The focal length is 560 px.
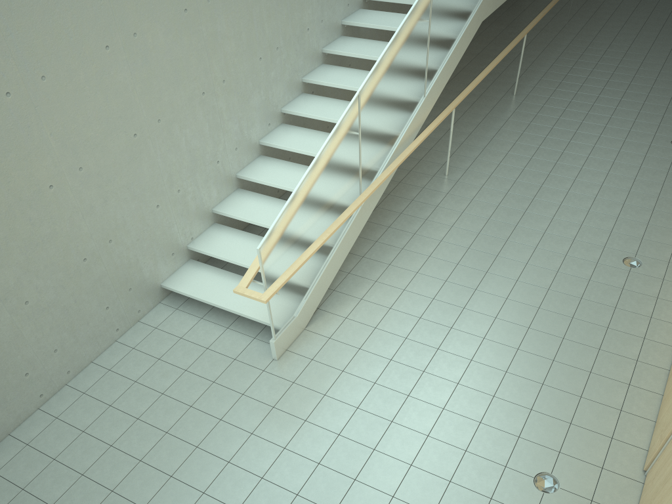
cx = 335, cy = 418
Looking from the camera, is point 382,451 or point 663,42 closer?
point 382,451

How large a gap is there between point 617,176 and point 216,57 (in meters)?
4.91

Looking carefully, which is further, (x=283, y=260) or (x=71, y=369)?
(x=71, y=369)

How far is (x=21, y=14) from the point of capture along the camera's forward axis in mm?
3655

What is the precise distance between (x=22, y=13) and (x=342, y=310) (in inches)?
128

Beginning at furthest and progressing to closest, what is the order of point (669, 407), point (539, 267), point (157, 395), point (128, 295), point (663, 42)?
1. point (663, 42)
2. point (539, 267)
3. point (128, 295)
4. point (157, 395)
5. point (669, 407)

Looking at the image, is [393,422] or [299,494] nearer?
[299,494]

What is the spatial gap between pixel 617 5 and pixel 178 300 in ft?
36.9

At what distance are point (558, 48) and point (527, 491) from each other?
925cm

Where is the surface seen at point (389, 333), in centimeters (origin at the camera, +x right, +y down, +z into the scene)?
(51, -81, 530)

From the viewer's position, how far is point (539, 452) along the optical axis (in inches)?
172

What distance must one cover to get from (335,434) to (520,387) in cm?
165

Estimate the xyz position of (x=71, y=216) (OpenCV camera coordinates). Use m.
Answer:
(-2.14, -1.64, 4.52)

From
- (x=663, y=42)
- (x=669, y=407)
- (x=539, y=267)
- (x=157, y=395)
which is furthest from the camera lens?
(x=663, y=42)

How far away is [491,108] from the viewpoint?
8298 millimetres

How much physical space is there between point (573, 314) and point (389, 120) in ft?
8.51

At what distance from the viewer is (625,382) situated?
188 inches

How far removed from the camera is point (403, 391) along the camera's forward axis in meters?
4.83

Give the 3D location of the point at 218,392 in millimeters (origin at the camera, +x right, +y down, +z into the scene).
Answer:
(-1040, -231, 4921)

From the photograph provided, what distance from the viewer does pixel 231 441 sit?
180 inches

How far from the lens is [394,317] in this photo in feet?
17.9

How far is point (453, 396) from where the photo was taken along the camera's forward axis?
4770 millimetres

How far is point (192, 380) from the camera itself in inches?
198
